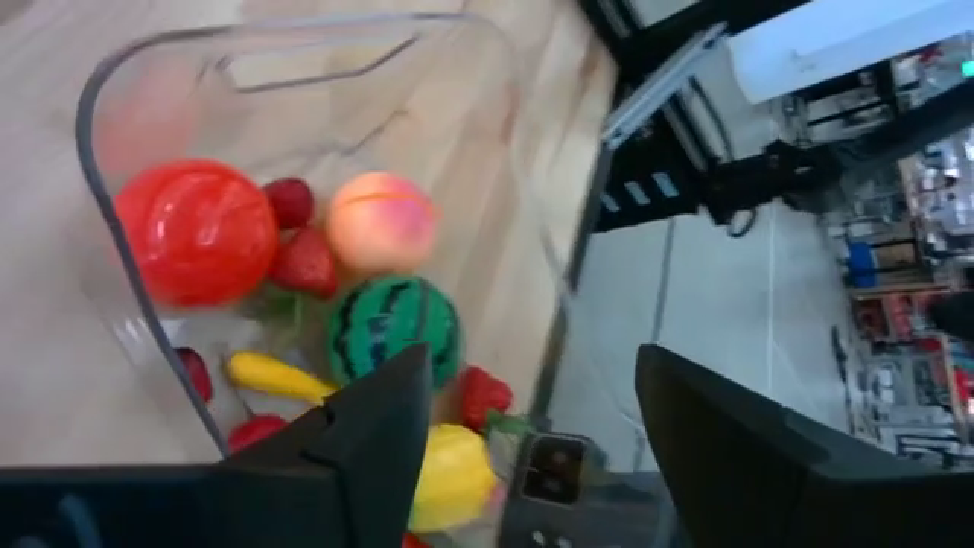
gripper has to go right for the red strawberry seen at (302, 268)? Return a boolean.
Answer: false
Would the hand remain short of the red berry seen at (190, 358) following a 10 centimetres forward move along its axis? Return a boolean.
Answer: false
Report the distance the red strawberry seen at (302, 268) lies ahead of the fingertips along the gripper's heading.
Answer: approximately 9.8 centimetres
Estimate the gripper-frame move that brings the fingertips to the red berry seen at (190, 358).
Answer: 12.2 centimetres to the left, 3.5 centimetres down, 6.5 centimetres forward
